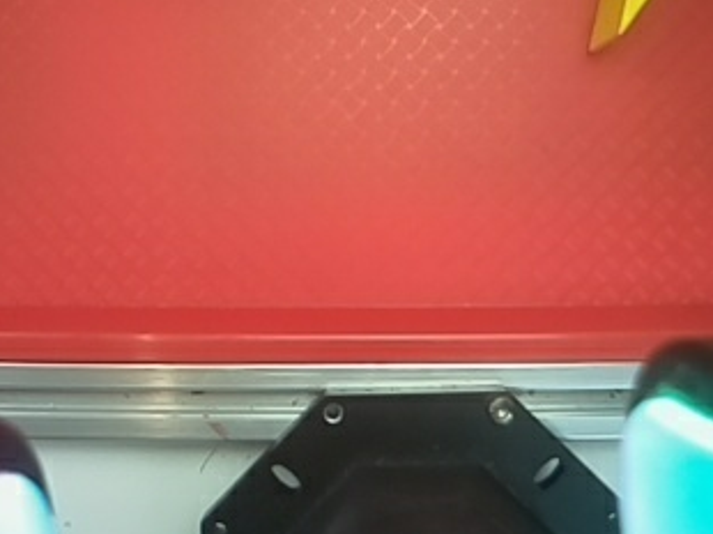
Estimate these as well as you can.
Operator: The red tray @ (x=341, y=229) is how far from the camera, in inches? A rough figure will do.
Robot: About 11 in
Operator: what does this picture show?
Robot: a close view of a textured red surface with a raised or folded edge, a metal rail below it, a black plate at the bottom, and part of a yellow object at the top right.
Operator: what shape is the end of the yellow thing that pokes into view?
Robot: a tapered, pointed wedge
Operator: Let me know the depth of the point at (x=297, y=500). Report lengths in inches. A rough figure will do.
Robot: About 11 in
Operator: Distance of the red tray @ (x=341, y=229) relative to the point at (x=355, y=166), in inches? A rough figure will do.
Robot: About 1 in
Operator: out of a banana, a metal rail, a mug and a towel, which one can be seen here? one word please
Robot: rail
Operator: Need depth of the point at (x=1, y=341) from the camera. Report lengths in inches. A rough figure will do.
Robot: About 11 in
